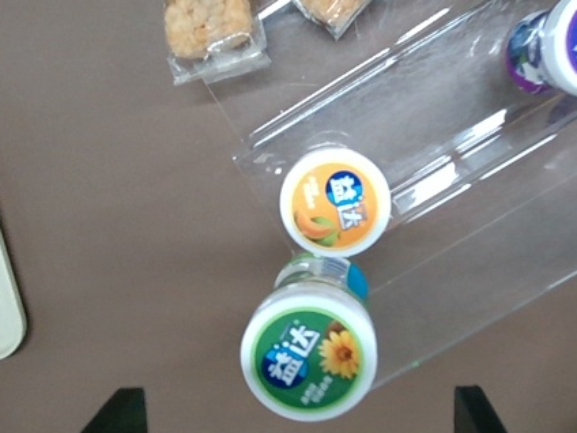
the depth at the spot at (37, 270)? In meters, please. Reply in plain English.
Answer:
The spot at (37, 270) appears at a camera distance of 0.465 metres.
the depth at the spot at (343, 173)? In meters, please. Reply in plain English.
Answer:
The spot at (343, 173) appears at a camera distance of 0.258 metres.
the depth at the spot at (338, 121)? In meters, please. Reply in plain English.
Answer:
The spot at (338, 121) appears at a camera distance of 0.406 metres.
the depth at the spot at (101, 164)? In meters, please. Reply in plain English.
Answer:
The spot at (101, 164) appears at a camera distance of 0.442 metres.
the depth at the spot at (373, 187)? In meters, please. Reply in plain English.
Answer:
The spot at (373, 187) appears at a camera distance of 0.260 metres.
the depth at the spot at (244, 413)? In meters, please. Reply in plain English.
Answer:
The spot at (244, 413) appears at a camera distance of 0.473 metres.
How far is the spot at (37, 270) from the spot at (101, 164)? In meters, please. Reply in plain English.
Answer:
Going straight from the spot at (37, 270) to the spot at (101, 164) covers 0.109 metres.
